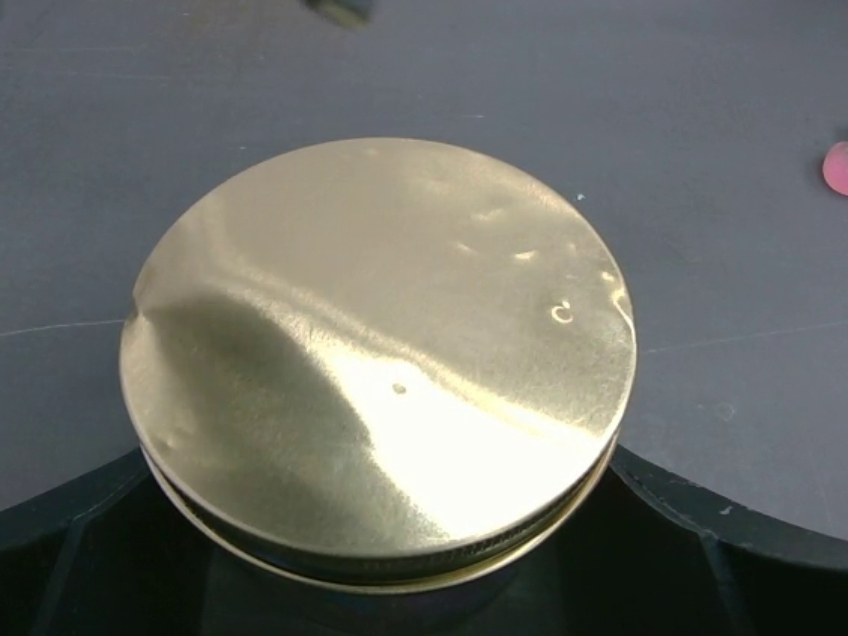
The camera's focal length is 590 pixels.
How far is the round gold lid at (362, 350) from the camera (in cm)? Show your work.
Physical span ~ 7.9 cm
Endpoints: (121, 350), (635, 350)
Apparent span = 635 - 121 = 514 px
Distance = focal length * physical span / apparent span = 590 * 7.9 / 514 = 9.1 cm
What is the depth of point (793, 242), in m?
0.189
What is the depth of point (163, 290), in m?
0.095
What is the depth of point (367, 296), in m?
0.093
